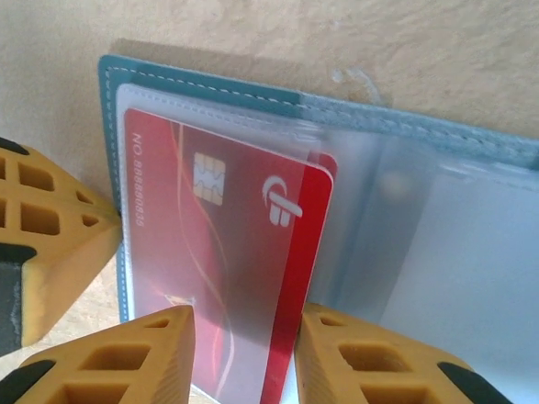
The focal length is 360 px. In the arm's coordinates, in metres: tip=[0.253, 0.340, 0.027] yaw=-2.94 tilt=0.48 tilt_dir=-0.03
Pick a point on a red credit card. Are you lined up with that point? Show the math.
Red credit card: at (225, 219)
Spot straight below the gripper: (245, 321)
Gap right in the picture ~ -0.004 m
Gap up in the picture ~ 0.028 m
Picture right, in the arm's axes = (cos(yaw), sin(yaw)) = (cos(-2.94), sin(-2.94)) = (-0.980, -0.200)
Picture up, in the arm's axes = (-sin(yaw), cos(yaw)) = (0.200, -0.980)
Move = gap right * picture right + gap up * picture up = -0.004 * (-0.980, -0.200) + 0.028 * (0.200, -0.980) = (0.010, -0.027) m
Goal = tip + move = (0.253, 0.340) + (0.010, -0.027) = (0.263, 0.313) m
Distance to move = sqrt(0.010**2 + (-0.027)**2) = 0.029 m
Lined up (within 0.02 m)? 0.029 >= 0.02, so no
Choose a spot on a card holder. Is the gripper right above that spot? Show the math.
Card holder: at (427, 254)
Spot straight below the gripper: (245, 321)
Gap right in the picture ~ 0.038 m
Gap up in the picture ~ 0.023 m
Picture right, in the arm's axes = (cos(yaw), sin(yaw)) = (cos(-2.94), sin(-2.94)) = (-0.980, -0.200)
Picture up, in the arm's axes = (-sin(yaw), cos(yaw)) = (0.200, -0.980)
Move = gap right * picture right + gap up * picture up = 0.038 * (-0.980, -0.200) + 0.023 * (0.200, -0.980) = (-0.033, -0.030) m
Goal = tip + move = (0.253, 0.340) + (-0.033, -0.030) = (0.220, 0.310) m
Distance to move = sqrt((-0.033)**2 + (-0.030)**2) = 0.045 m
Lined up (within 0.02 m)? 0.045 >= 0.02, so no
